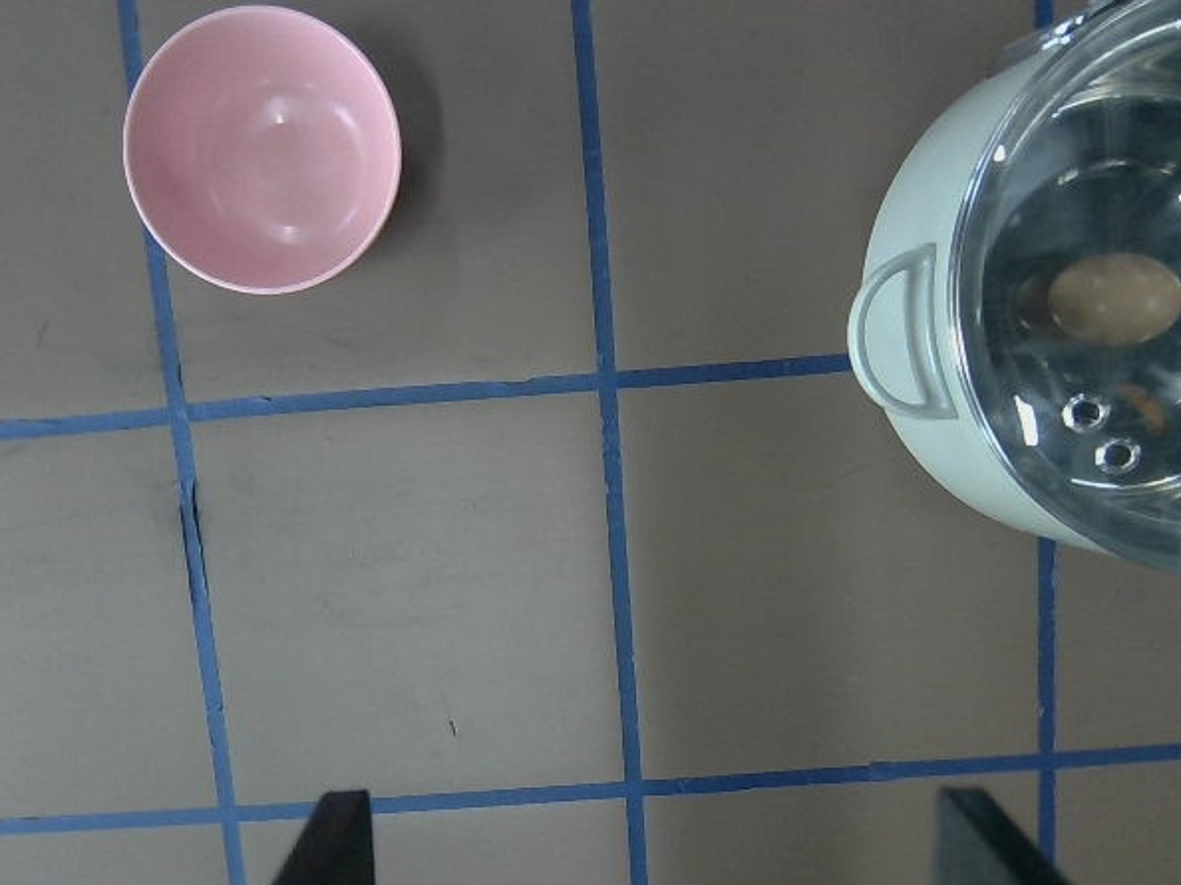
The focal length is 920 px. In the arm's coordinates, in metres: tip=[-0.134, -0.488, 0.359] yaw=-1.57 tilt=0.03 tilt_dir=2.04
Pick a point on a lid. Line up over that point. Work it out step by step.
Lid: pixel (1080, 237)
Where the gripper would land: (613, 507)
Error right in the image ≈ 0.231 m
Error up in the image ≈ 0.140 m
Image right, in the arm's axes = (cos(yaw), sin(yaw)) = (cos(-1.57), sin(-1.57)) = (0.001, -1.000)
Image up, in the arm's axes = (-sin(yaw), cos(yaw)) = (1.000, 0.001)
Move = error right × image right + error up × image up = 0.231 × (0.001, -1.000) + 0.140 × (1.000, 0.001) = (0.140, -0.231) m
Target = tip + move = (-0.134, -0.488) + (0.140, -0.231) = (0.006, -0.719) m
Length of the move = √(0.140² + (-0.231)²) = 0.270 m
Lined up before the move (within 0.02 m)? 0.270 ≥ 0.02, so no
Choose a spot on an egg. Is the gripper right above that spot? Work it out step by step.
Egg: pixel (1116, 297)
Where the gripper would land: (613, 507)
Error right in the image ≈ 0.232 m
Error up in the image ≈ 0.109 m
Image right, in the arm's axes = (cos(yaw), sin(yaw)) = (cos(-1.57), sin(-1.57)) = (0.001, -1.000)
Image up, in the arm's axes = (-sin(yaw), cos(yaw)) = (1.000, 0.001)
Move = error right × image right + error up × image up = 0.232 × (0.001, -1.000) + 0.109 × (1.000, 0.001) = (0.109, -0.232) m
Target = tip + move = (-0.134, -0.488) + (0.109, -0.232) = (-0.025, -0.720) m
Length of the move = √(0.109² + (-0.232)²) = 0.256 m
Lined up (within 0.02 m)? 0.256 ≥ 0.02, so no
